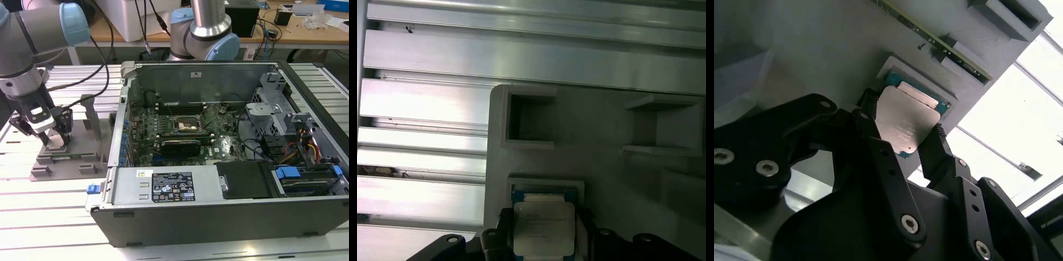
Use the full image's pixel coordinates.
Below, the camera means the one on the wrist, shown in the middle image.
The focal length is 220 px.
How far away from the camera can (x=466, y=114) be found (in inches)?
6.90

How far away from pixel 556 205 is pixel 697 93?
0.150m

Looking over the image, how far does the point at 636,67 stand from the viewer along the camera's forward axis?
17.7cm

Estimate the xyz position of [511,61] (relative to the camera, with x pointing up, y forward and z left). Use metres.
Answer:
(0.059, 0.175, 0.015)

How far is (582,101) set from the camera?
0.560 feet

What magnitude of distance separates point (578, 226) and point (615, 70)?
0.125m

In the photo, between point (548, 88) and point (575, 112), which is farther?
point (575, 112)

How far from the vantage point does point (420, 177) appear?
0.177 meters

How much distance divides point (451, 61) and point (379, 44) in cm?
6.0

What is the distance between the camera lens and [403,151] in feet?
0.576

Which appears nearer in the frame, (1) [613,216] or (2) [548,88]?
(2) [548,88]

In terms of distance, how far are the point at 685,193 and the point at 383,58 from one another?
0.830 ft

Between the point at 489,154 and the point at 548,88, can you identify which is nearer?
the point at 548,88

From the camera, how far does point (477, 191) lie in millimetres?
175

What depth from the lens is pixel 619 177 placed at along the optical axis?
172 millimetres

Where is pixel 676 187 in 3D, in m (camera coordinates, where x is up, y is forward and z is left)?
(-0.040, 0.159, -0.109)

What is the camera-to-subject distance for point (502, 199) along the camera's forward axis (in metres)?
0.168

